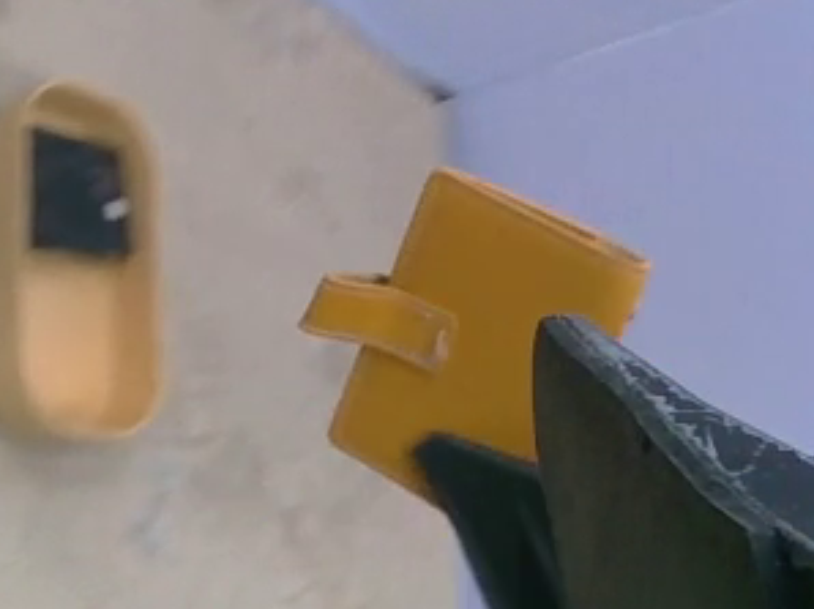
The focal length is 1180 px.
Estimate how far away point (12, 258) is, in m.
0.60
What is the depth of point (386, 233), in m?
0.96
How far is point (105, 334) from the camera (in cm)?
65.9
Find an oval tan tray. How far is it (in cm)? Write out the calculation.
Position in the image: (66, 304)
Endpoints: (65, 83), (72, 437)
Size in the image = sqrt((72 - 65)^2 + (437 - 83)^2) = 354 px
Physical size ≈ 19.2 cm
Depth = focal length * physical size / size in the image = 1180 * 19.2 / 354 = 64.0 cm
